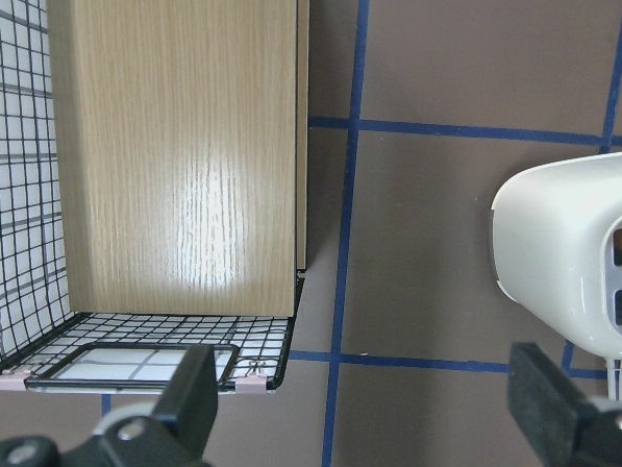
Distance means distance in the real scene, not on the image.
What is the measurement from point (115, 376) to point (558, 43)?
1.567 feet

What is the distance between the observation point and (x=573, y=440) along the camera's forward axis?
0.337 feet

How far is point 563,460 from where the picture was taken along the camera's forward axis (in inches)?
4.21

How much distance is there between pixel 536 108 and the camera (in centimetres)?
45.8

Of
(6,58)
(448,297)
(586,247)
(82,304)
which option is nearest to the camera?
(586,247)

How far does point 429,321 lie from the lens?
0.484m

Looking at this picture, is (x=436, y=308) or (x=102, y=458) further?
(x=436, y=308)

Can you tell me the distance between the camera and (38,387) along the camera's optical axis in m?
0.318

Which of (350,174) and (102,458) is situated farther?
(350,174)

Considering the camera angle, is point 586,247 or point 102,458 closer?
point 102,458

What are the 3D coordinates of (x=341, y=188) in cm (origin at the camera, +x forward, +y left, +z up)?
(46.9, -2.9, 4.4)

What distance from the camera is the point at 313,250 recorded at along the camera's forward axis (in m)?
0.474

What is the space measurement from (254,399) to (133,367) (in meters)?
0.187

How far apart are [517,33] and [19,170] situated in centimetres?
45.0

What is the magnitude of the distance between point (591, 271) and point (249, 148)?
11.20 inches

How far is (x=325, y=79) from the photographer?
1.504 ft

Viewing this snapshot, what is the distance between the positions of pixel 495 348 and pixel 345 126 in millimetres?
269

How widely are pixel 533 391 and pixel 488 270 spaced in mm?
372

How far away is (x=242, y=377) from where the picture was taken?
317 mm

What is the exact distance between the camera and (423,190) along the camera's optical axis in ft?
1.539

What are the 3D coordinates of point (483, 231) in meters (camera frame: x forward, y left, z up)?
(0.471, -0.170, 0.002)

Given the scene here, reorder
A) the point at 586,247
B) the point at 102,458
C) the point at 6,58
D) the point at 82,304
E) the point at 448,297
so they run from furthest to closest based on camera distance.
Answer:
the point at 448,297 > the point at 82,304 > the point at 6,58 > the point at 586,247 > the point at 102,458

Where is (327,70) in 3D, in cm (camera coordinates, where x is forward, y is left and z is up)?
(45.8, -1.6, 15.4)
